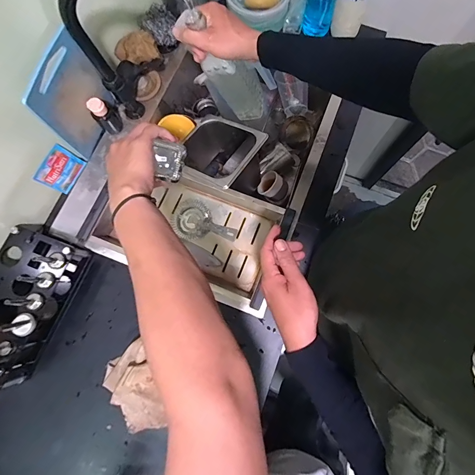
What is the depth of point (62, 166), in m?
0.609
